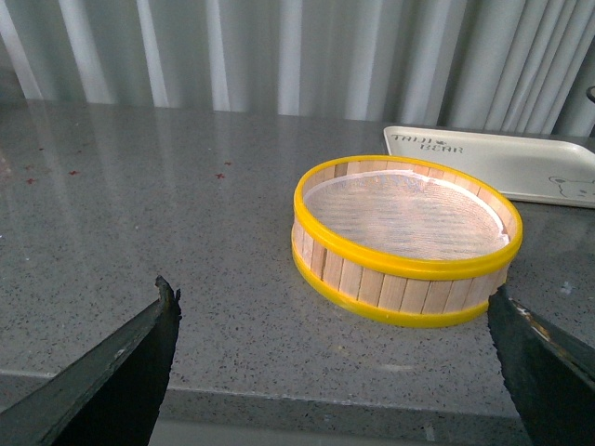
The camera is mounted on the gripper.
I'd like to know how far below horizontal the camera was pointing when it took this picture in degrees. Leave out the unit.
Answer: 32
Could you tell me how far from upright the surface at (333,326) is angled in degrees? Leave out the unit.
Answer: 90
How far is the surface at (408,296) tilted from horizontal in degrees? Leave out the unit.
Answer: 90
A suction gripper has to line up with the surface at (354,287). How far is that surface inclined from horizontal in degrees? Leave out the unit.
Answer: 89
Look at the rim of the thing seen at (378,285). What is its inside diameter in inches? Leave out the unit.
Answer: 8.3
